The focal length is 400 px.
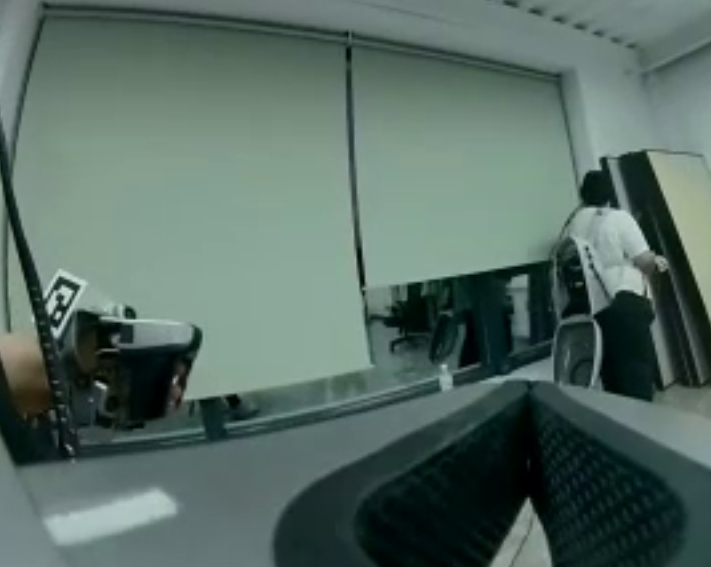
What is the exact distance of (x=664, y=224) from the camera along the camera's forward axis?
222.8 centimetres

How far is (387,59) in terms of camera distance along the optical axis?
7.882 ft

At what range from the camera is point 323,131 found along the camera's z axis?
2323 millimetres

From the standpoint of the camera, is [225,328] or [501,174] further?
[501,174]

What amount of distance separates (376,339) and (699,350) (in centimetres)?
218.2

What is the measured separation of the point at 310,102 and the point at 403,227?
912 mm

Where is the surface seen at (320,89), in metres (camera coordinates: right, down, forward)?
(-0.262, -1.113, 2.316)

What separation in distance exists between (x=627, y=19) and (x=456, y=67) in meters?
1.557

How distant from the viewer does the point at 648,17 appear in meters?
2.143

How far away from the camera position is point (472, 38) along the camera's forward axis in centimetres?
233.8

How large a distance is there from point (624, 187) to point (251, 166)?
256.2cm

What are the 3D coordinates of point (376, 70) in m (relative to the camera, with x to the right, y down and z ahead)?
(0.059, -1.319, 2.390)

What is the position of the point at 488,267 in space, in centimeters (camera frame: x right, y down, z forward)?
(85.3, -8.7, 259.6)

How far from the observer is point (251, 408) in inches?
94.50

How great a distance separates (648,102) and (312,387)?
3.663 meters

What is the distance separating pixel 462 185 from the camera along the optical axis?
2.530 meters

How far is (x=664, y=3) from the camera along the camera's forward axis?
1.942m

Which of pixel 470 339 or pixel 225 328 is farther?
pixel 470 339

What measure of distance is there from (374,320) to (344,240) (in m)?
0.512

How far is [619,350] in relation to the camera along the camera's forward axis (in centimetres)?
183.4

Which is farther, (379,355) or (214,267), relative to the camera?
(379,355)
